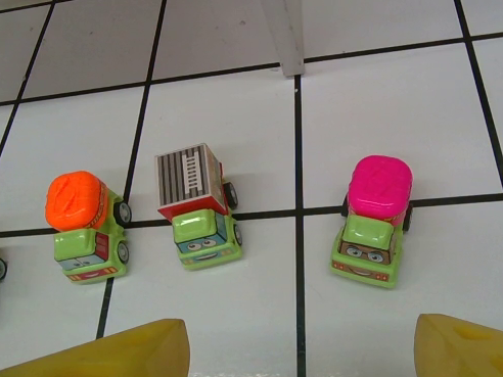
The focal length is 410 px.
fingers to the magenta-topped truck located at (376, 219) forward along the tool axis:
3.0 in
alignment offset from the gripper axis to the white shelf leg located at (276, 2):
left: 0.4 in; up: 2.6 in
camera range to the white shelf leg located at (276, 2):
7.6 in
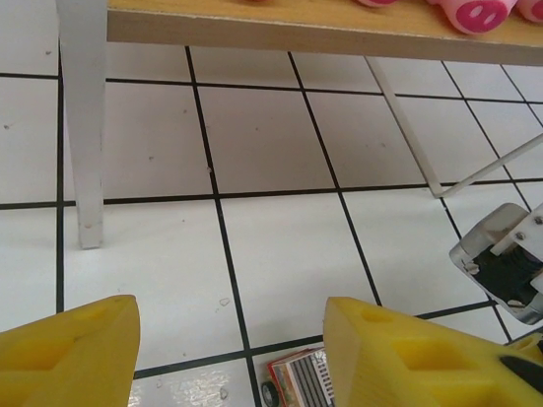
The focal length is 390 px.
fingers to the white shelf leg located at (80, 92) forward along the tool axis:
1.8 in
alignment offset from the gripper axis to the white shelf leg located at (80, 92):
left: 1.8 in; up: 1.7 in
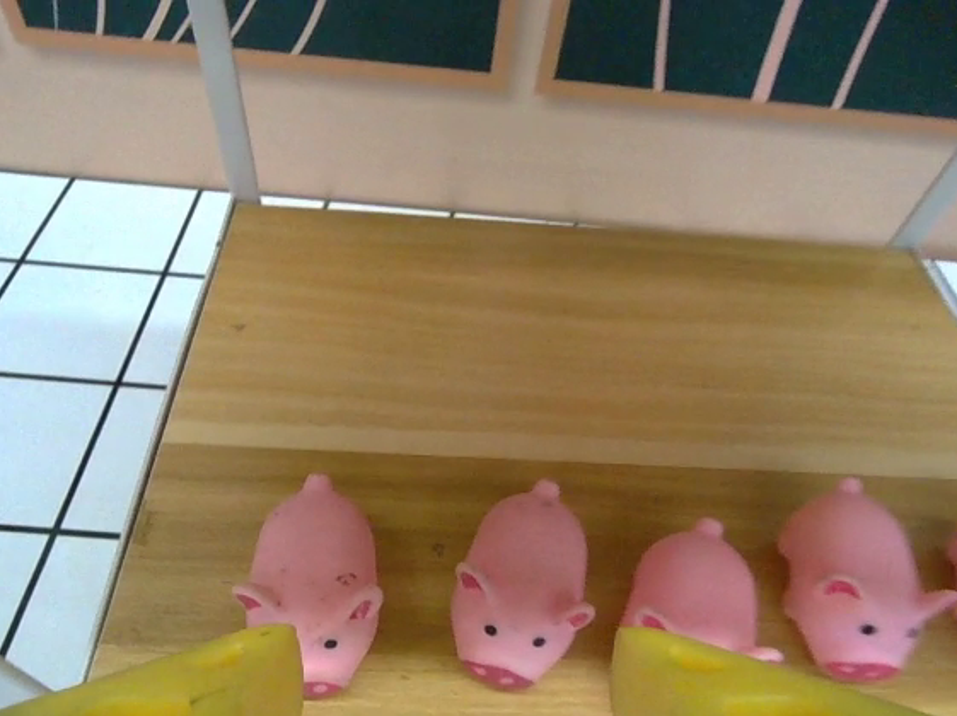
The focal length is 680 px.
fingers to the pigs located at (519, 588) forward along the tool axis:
2.1 in
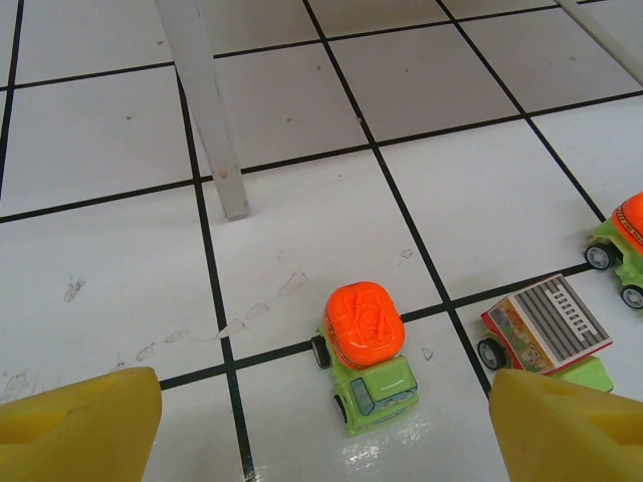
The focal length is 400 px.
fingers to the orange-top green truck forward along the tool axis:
1.5 in
